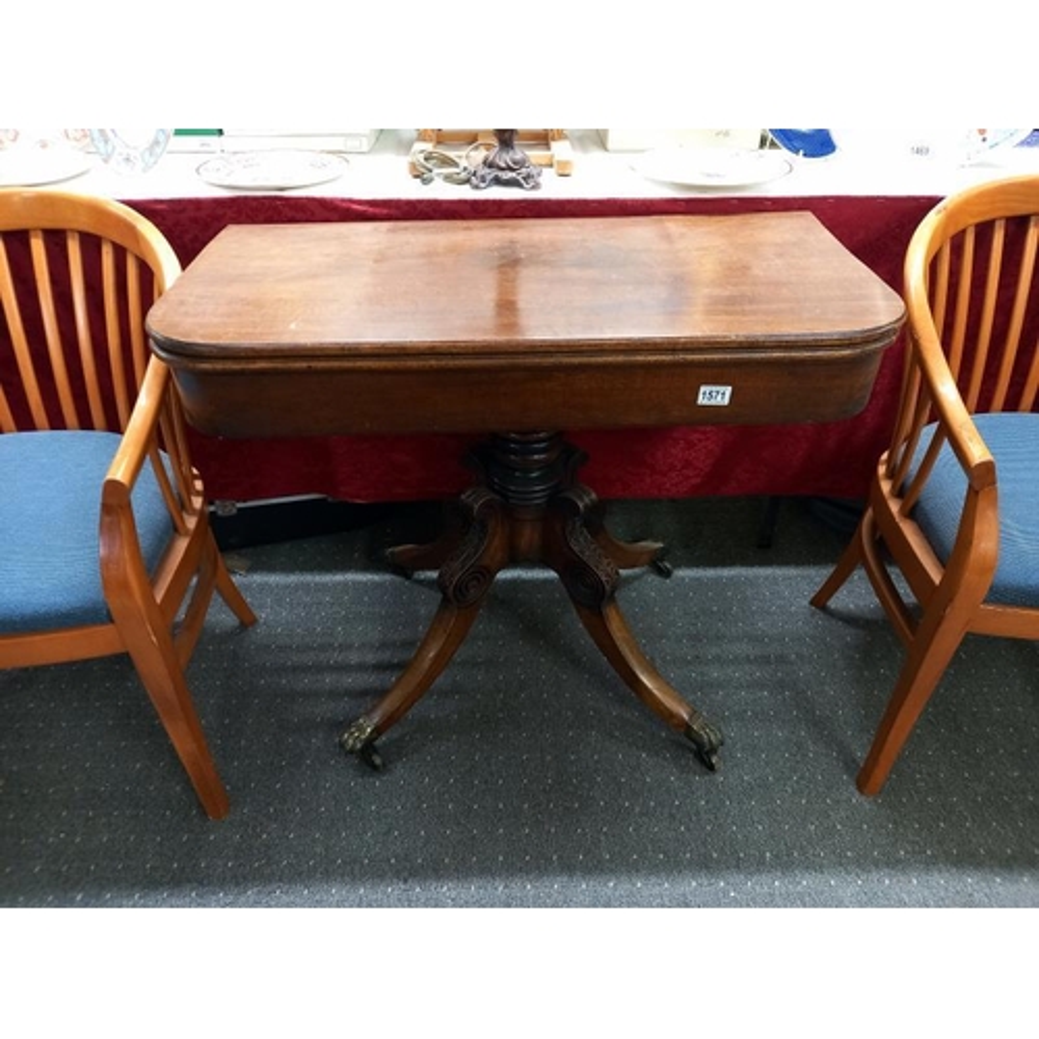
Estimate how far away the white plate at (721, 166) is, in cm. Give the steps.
Opposite edges: (632, 168), (792, 168)
Actual size ≈ 26.1 cm
Apparent size = 792 - 632 = 160 px
Focal length ≈ 800 px
Depth = focal length × actual size / apparent size = 800 × 26.1 / 160 = 130.5 cm
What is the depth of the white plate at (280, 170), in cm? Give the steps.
Opposite edges: (196, 170), (344, 170)
Actual size ≈ 24.2 cm
Apparent size = 344 - 196 = 148 px
Depth = focal length × actual size / apparent size = 800 × 24.2 / 148 = 130.8 cm
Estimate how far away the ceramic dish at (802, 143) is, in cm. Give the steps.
Opposite edges: (773, 143), (835, 144)
Actual size ≈ 10.8 cm
Apparent size = √((835 - 773)² + (144 - 143)²) = 62 px
Depth = focal length × actual size / apparent size = 800 × 10.8 / 62 = 139.4 cm
